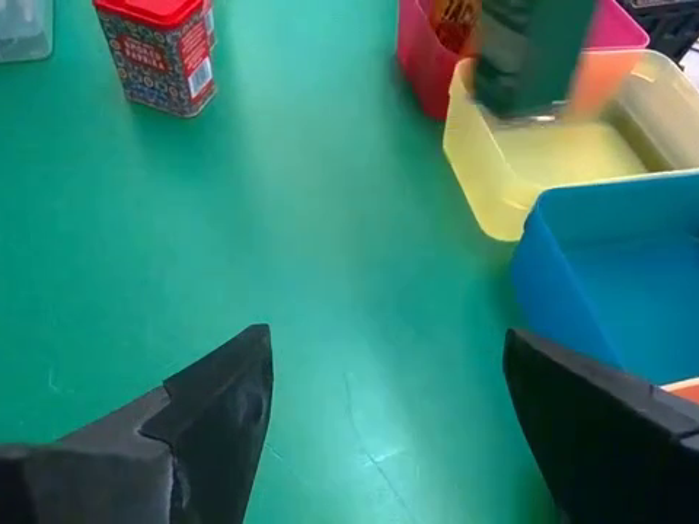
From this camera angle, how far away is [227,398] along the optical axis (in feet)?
0.240

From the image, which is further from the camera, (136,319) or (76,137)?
(76,137)

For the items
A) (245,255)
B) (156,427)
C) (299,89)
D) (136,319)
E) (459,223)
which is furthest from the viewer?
(299,89)

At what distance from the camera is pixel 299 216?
1.088ft

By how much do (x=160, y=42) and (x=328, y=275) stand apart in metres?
0.196

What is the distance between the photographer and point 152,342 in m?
0.270

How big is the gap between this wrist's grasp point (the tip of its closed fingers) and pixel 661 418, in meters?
0.056

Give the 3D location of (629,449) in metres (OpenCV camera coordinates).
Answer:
(0.040, 0.027, 0.066)

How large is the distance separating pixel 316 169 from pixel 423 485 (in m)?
0.227

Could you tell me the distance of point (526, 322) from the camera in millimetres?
302

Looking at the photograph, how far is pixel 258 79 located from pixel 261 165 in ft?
0.337

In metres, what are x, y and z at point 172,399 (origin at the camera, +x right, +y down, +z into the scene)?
(-0.026, 0.020, 0.068)

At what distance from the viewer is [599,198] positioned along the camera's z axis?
0.294 meters

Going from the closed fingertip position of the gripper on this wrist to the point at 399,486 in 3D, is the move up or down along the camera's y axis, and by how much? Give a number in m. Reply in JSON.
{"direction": "down", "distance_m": 0.097}

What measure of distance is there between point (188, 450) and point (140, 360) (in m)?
0.227

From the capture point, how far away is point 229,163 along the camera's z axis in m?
0.351

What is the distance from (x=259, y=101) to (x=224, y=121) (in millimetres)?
37

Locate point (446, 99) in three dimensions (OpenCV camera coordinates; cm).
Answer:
(7.8, -13.0, 37.7)

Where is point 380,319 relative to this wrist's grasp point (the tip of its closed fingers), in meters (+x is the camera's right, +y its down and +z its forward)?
(0.009, 0.017, 0.185)

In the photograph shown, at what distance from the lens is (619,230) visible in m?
0.331

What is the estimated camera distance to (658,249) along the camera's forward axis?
0.348m

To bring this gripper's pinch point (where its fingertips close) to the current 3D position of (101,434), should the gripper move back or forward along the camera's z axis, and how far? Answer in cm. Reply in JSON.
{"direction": "back", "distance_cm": 5.1}

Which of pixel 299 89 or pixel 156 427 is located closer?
pixel 156 427

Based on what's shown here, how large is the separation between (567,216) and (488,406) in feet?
0.429

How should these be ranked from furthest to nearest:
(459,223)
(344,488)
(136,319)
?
1. (459,223)
2. (136,319)
3. (344,488)

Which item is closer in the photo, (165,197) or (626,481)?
(626,481)

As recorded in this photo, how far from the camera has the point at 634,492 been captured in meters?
0.066
